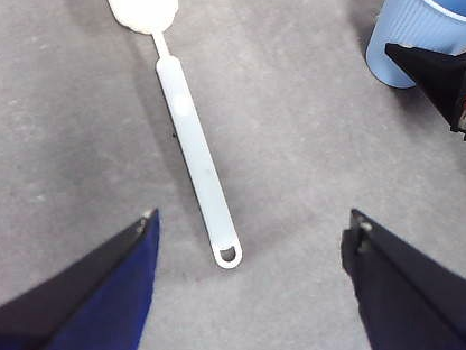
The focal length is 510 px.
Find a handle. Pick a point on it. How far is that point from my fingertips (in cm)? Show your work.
Where the fingertips would meet: pixel (253, 228), depth ≈ 13.3 cm
Handle: pixel (202, 168), depth ≈ 37.1 cm
Forward = object depth - fingertip depth = 37.1 - 13.3 = 23.8 cm
Right of the fingertips ≈ -3.8 cm
Down from the fingertips ≈ 0.5 cm
Total distance = sqrt(forward^2 + right^2 + down^2) = sqrt(23.8^2 + (-3.8)^2 + 0.5^2) = 24.1 cm
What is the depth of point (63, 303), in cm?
8.6
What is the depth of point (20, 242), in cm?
33.6
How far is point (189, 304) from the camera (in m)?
0.34
